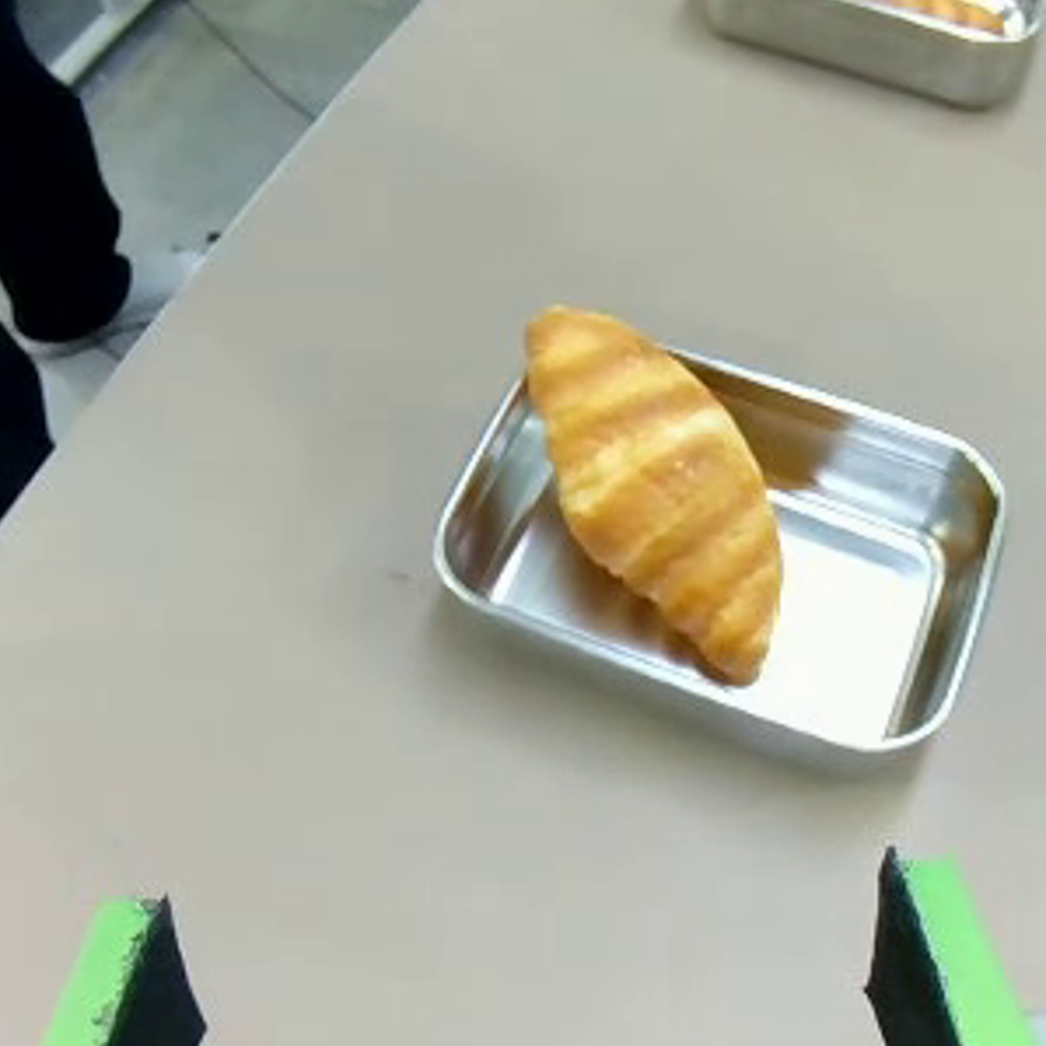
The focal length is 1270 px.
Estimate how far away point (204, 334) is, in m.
0.56
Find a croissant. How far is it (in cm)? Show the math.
Location: (659, 481)
Edges: (528, 353), (778, 603)
Size in the image = sqrt((778 - 528)**2 + (603 - 353)**2) = 354 px
Real size ~ 12.6 cm
Depth = focal length * real size / size in the image = 1270 * 12.6 / 354 = 45.2 cm
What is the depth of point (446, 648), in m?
0.47
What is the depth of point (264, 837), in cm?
44.1
